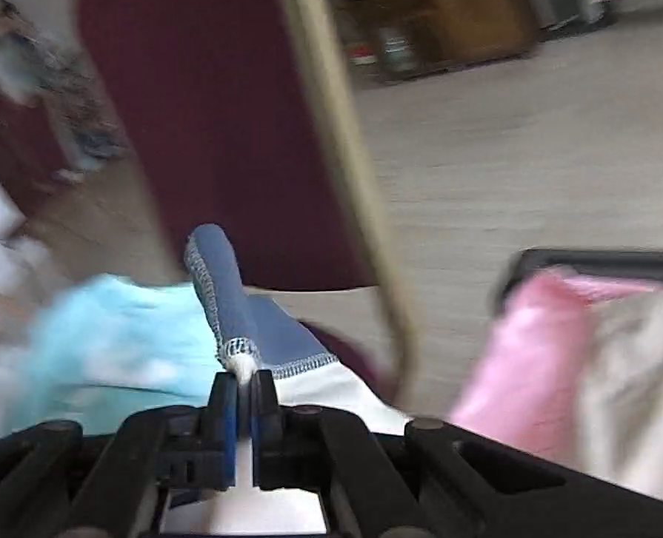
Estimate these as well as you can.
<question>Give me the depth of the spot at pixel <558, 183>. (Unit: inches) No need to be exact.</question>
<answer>50 in, roughly.</answer>
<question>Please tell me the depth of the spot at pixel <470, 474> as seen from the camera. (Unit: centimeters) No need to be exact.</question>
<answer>Close to 8 cm.</answer>
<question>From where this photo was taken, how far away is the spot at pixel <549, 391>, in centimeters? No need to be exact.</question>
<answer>About 41 cm from the camera.</answer>
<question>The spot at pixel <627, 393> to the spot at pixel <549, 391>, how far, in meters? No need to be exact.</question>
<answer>My estimate is 0.07 m.</answer>
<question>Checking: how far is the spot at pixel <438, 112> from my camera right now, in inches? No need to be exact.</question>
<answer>The depth is 77 in.</answer>
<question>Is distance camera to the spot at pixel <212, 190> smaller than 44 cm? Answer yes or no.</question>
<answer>no</answer>
